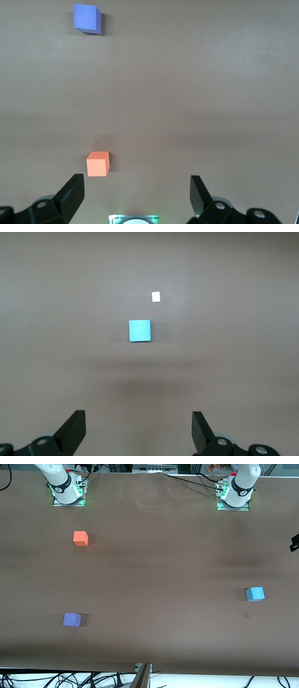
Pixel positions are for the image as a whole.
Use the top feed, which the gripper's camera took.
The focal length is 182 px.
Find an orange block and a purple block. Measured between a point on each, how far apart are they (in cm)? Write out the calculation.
Orange block: at (97, 164), depth ≈ 58.7 cm
Purple block: at (86, 19), depth ≈ 48.5 cm
Difference across the image ≈ 42.2 cm
Depth difference = 58.7 − 48.5 = 10.2 cm
Distance = √(difference across the image² + depth difference²) = √(42.2² + 10.2²) = 43.4 cm
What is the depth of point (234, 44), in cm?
57.3
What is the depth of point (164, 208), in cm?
70.8
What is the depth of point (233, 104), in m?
0.619
